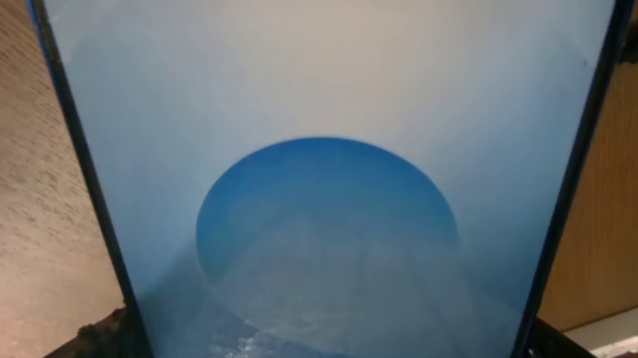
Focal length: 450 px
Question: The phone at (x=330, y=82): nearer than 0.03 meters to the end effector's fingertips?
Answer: No

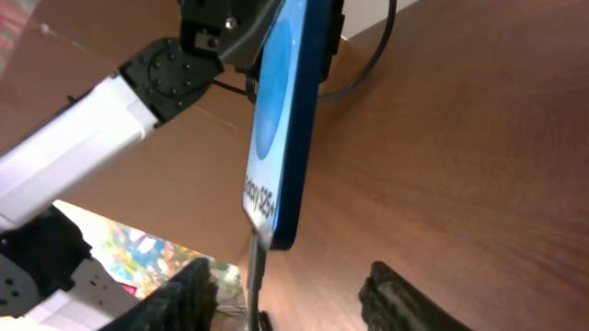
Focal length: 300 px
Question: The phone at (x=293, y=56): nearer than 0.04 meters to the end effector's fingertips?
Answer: No

